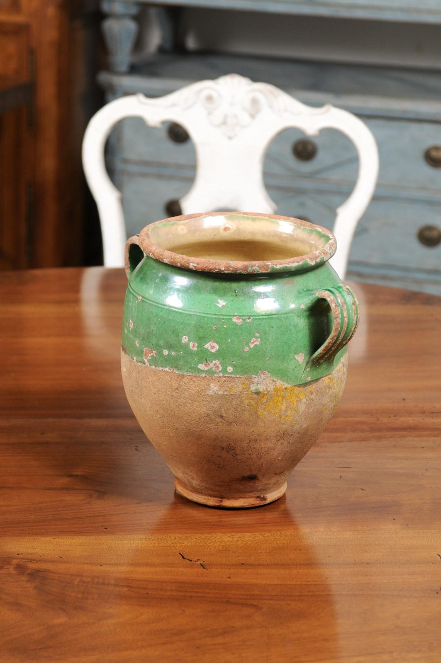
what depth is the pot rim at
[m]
1.12

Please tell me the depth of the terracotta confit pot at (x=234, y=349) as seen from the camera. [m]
1.12

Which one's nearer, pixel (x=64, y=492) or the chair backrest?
pixel (x=64, y=492)

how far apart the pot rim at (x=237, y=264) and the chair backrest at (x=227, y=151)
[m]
1.09

